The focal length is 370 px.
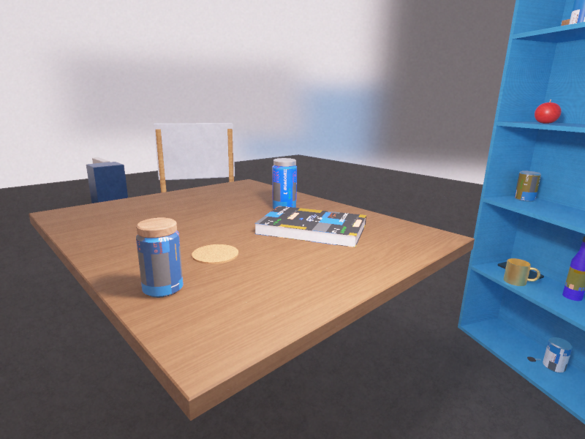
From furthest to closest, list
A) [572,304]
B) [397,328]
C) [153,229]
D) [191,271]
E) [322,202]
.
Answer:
[397,328] → [572,304] → [322,202] → [191,271] → [153,229]

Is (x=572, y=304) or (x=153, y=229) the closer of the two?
(x=153, y=229)

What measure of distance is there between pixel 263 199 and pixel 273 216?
0.270 metres

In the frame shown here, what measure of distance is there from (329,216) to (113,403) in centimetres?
98.3

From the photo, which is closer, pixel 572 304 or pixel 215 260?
pixel 215 260

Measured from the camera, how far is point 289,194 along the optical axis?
1.031 m

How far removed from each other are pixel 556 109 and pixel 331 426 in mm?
1300

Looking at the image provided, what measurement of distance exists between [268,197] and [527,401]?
1137 mm

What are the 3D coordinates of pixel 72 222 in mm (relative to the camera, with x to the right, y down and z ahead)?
(-556, 6, 934)

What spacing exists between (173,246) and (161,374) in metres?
0.198

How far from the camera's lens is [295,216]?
0.923 metres

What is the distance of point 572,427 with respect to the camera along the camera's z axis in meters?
1.180

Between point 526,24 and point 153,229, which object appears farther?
point 526,24

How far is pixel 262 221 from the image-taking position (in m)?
0.880

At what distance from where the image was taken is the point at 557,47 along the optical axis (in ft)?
4.557

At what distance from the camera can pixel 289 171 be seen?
3.318ft

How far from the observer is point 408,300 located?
192.2cm

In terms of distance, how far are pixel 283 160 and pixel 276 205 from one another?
126 mm

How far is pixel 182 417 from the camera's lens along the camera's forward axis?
119.1cm

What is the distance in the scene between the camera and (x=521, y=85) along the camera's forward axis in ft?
4.572

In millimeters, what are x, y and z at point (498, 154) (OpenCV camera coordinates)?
(810, -255, 1456)

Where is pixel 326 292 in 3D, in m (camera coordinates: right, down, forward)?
(0.056, 0.121, 0.613)

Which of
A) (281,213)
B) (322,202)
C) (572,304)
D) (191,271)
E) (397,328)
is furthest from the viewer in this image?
(397,328)
